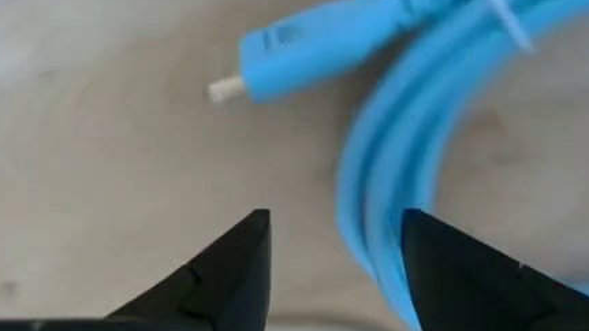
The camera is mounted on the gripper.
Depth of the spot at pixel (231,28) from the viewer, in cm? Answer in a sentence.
Measured from the camera, the spot at pixel (231,28) is 10.3 centimetres away.

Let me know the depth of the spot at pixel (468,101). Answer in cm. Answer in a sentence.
The picture puts the spot at pixel (468,101) at a depth of 11.3 centimetres.

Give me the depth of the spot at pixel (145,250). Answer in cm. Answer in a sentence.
The picture puts the spot at pixel (145,250) at a depth of 14.2 centimetres.

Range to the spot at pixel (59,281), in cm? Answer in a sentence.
Measured from the camera, the spot at pixel (59,281) is 14.9 centimetres away.

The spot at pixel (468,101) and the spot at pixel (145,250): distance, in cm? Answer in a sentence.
distance from the spot at pixel (468,101) to the spot at pixel (145,250) is roughly 10.6 centimetres

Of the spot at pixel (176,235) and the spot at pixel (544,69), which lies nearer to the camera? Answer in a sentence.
Between the spot at pixel (544,69) and the spot at pixel (176,235), the nearer to the camera turns out to be the spot at pixel (544,69).

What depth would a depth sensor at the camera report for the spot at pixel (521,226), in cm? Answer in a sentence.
Measured from the camera, the spot at pixel (521,226) is 13.6 centimetres away.

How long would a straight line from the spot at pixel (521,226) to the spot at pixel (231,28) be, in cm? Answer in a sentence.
The distance from the spot at pixel (521,226) to the spot at pixel (231,28) is 10.4 centimetres.

